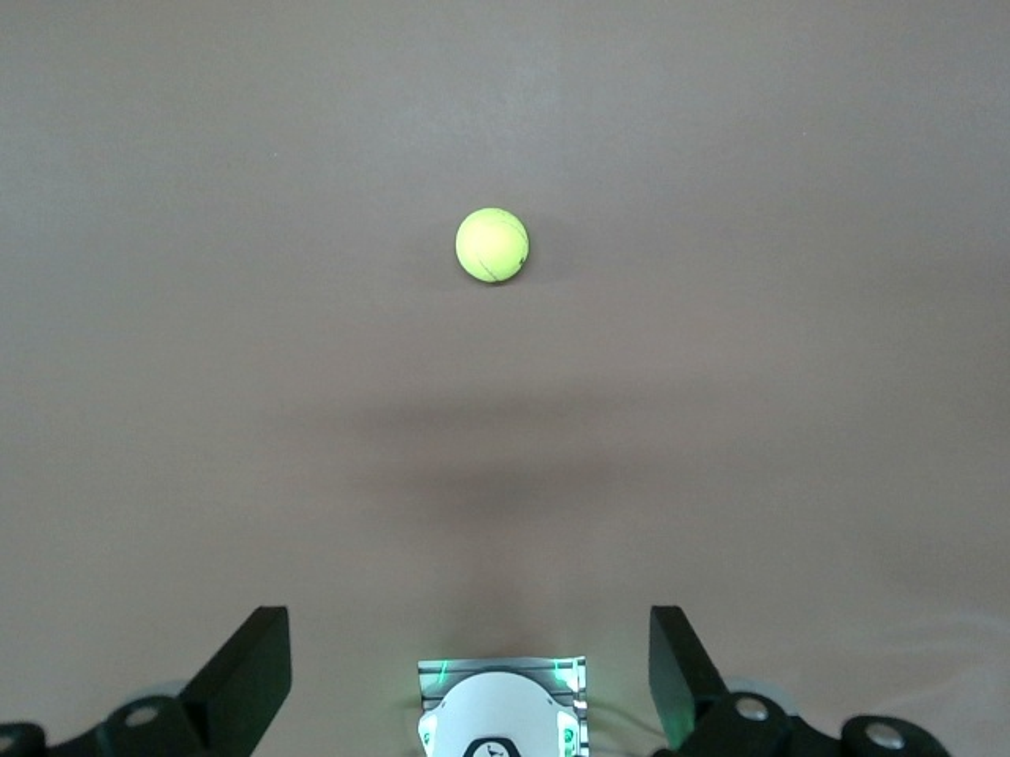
1. What gripper opening do I need for the ball at pixel (493,243)?
A. 0.030 m
B. 0.063 m
B.
2. Let me know the depth of the ball at pixel (493,243).
A. 0.345 m
B. 0.536 m
B.
